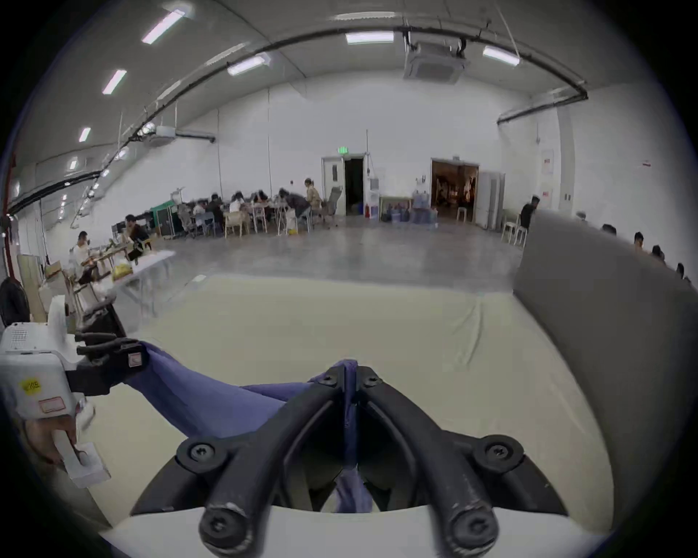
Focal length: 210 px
Input: Out of the spot at x=183, y=352 and the spot at x=521, y=311, which one is the farther away?
1) the spot at x=521, y=311 2) the spot at x=183, y=352
Output: 1)
Input: How far is the spot at x=304, y=236 from where the picture was taken?
1) 14.7 feet 2) 29.1 feet
Output: 1)
Input: From where this photo was taken, how far away is the spot at x=480, y=192?
1) 17.1 feet 2) 27.8 feet
Output: 1)
